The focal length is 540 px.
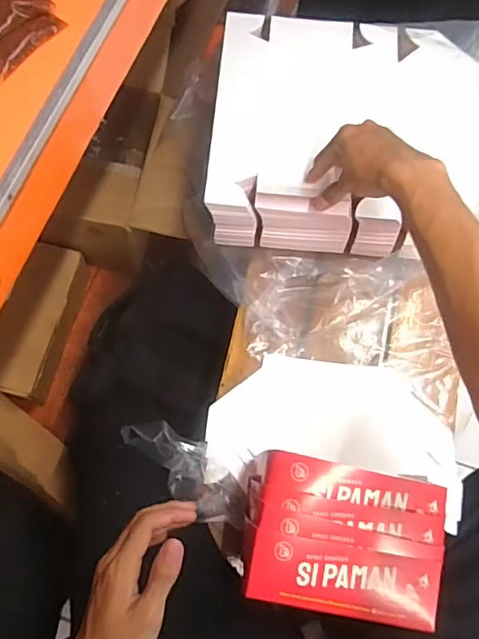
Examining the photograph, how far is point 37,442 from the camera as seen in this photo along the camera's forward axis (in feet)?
2.84

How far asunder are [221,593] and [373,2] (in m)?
0.85

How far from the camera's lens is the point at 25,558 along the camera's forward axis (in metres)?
0.72

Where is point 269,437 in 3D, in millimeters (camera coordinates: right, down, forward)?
(35, 140, 652)

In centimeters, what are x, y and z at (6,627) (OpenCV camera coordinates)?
(-29.2, 38.5, 67.7)

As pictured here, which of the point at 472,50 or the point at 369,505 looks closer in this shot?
the point at 369,505

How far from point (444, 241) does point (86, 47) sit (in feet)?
1.00

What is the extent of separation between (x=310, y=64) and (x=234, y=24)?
0.381 feet

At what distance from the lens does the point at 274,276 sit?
0.71 m

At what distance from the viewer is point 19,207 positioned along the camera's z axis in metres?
0.37

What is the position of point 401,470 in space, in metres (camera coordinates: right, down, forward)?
(0.184, 0.171, 0.625)

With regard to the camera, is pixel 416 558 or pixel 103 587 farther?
pixel 416 558

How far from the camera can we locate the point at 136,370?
769mm

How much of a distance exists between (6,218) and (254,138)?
1.303ft

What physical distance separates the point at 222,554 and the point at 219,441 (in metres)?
0.12

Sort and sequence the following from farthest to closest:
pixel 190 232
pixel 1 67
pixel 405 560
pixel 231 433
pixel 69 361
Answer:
pixel 69 361 → pixel 190 232 → pixel 231 433 → pixel 405 560 → pixel 1 67

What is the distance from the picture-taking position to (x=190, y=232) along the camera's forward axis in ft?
2.71

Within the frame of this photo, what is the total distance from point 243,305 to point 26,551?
44.1 cm

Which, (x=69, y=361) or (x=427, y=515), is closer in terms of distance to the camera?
(x=427, y=515)

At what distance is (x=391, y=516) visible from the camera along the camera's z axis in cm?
50.7

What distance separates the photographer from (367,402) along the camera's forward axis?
2.183 ft

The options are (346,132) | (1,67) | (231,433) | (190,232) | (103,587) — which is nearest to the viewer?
(1,67)

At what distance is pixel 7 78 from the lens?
0.37 meters
